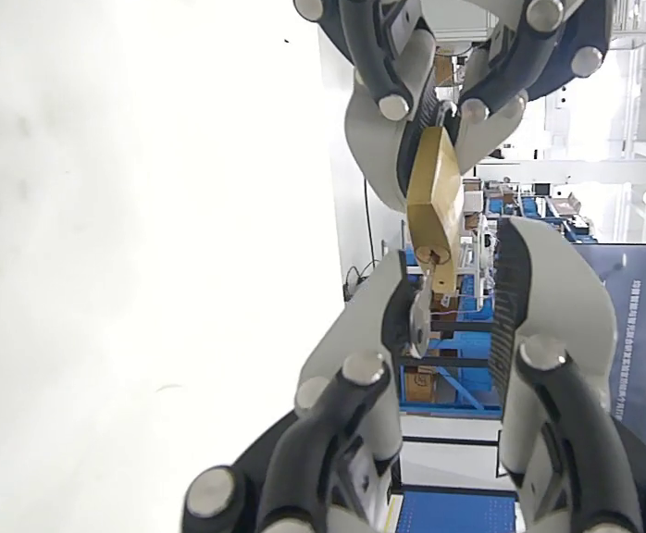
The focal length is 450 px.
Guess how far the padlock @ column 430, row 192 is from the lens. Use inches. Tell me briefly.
In this image, the depth of the padlock @ column 430, row 192 is roughly 4.5 in.
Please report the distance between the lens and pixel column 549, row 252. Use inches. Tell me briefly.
Seen from the camera, pixel column 549, row 252 lies at a depth of 3.9 in.
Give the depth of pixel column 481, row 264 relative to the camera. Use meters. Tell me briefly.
The distance from the camera to pixel column 481, row 264 is 2.881 m.
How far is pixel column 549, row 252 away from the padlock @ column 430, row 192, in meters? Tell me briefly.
Going straight from pixel column 549, row 252 to the padlock @ column 430, row 192 covers 0.035 m.
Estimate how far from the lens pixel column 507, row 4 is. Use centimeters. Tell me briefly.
Pixel column 507, row 4 is at a depth of 9.2 cm.
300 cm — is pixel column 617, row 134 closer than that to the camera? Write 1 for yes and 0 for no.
0
